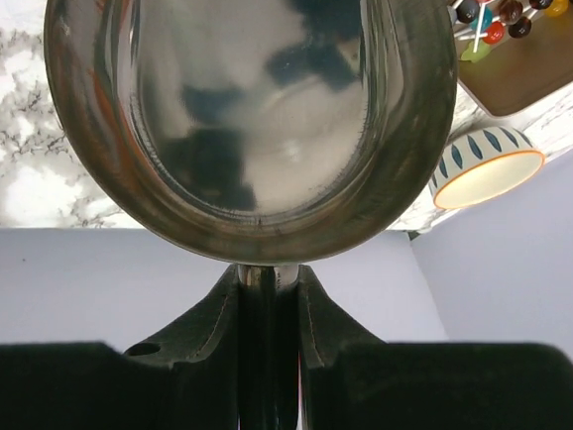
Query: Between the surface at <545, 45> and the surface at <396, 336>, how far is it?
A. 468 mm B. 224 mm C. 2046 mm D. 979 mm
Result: A
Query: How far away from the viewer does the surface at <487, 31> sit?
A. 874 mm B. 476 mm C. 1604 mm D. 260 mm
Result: D
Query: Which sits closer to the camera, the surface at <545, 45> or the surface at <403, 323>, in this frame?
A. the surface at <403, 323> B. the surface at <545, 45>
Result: B
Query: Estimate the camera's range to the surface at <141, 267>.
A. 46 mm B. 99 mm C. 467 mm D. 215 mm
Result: C
